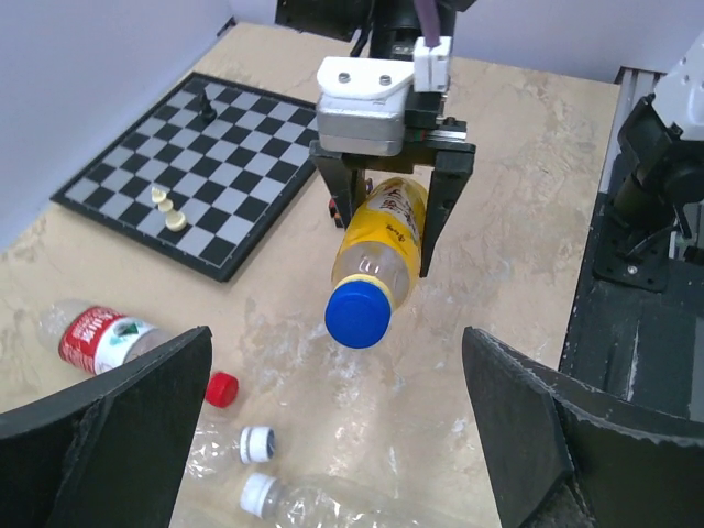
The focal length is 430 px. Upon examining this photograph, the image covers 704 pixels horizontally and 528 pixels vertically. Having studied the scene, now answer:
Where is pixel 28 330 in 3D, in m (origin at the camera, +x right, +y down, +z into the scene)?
(-0.393, 0.075, 0.503)

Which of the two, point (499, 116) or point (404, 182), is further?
point (499, 116)

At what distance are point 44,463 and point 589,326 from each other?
47.0cm

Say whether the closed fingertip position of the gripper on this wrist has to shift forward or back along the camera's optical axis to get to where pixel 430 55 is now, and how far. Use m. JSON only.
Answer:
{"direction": "forward", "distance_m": 0.033}

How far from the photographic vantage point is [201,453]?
0.370 metres

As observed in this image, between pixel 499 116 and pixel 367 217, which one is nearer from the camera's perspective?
pixel 367 217

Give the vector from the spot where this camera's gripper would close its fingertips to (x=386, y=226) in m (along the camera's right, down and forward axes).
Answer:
(0.024, -0.049, 0.104)

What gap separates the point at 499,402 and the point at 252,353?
387 mm

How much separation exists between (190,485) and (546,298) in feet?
1.305

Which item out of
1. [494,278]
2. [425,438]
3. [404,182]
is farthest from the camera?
[494,278]

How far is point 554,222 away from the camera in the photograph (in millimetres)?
517

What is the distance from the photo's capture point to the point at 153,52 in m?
0.733

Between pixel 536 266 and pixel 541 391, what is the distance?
0.431 meters

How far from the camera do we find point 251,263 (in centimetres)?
52.6

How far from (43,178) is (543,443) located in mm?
759

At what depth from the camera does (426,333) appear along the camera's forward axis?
455mm

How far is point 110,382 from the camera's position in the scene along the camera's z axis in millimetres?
95

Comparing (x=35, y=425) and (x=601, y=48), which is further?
(x=601, y=48)

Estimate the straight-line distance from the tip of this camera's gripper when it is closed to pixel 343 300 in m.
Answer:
0.051

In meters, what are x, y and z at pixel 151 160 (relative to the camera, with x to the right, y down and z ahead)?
(-0.300, -0.155, 0.615)

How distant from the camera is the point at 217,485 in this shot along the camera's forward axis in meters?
0.389

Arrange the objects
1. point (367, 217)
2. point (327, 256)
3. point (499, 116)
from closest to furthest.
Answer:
point (367, 217)
point (327, 256)
point (499, 116)

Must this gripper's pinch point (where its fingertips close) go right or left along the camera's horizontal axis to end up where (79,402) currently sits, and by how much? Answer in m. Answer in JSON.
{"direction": "left", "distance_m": 0.047}

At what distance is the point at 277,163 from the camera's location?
1.924 feet

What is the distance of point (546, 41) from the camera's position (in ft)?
2.188

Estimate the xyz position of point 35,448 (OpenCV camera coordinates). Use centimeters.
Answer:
(-5.1, 2.8, 6.7)

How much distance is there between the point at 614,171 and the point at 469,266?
0.240m
